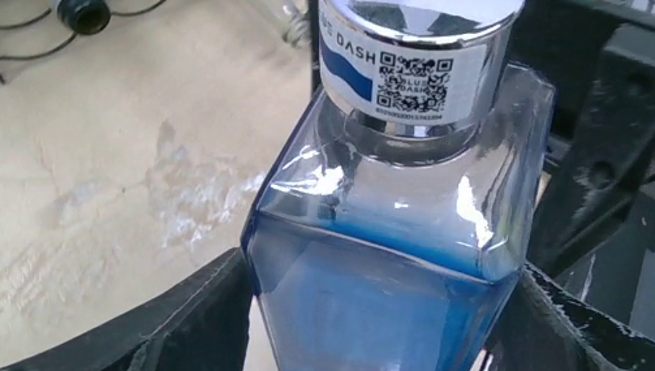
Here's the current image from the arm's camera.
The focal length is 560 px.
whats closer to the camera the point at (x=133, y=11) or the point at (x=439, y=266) The point at (x=439, y=266).
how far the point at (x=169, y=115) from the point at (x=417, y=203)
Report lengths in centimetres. 45.2 cm.
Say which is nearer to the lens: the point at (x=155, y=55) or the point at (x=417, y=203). The point at (x=417, y=203).
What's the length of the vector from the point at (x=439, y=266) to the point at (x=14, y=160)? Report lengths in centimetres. 46.0 cm.
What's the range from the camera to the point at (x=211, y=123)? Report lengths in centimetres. 51.7 cm.
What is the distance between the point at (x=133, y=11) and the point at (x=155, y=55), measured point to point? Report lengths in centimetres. 5.7 cm.
